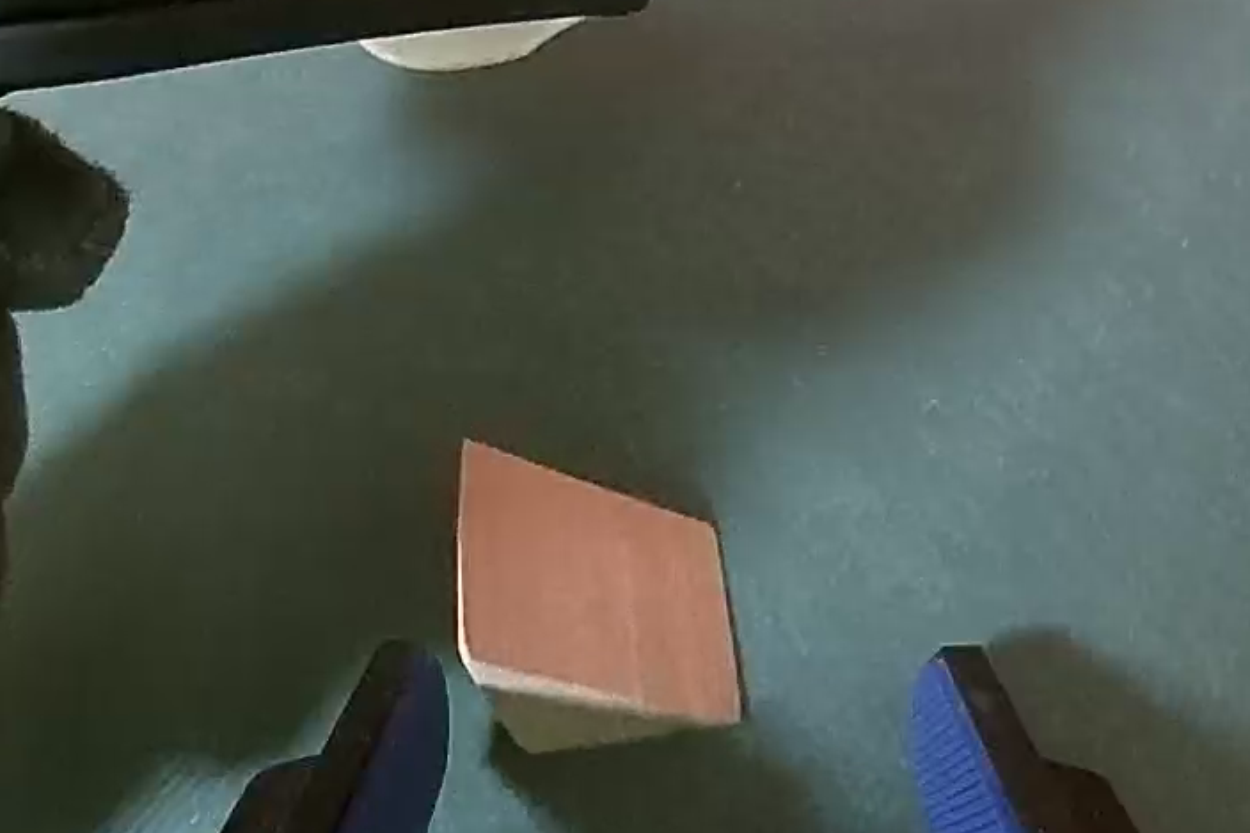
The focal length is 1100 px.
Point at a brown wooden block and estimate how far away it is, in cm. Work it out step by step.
Location: (592, 583)
Edges: (575, 477), (610, 743)
Apparent span = √((610 − 575)² + (743 − 477)²) = 268 px
Physical span ≈ 3.2 cm
Distance from the camera = focal length × physical span ÷ apparent span = 1100 × 3.2 ÷ 268 = 13.1 cm
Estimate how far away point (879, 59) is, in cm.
20.9
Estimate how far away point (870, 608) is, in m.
0.133
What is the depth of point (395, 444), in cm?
16.1
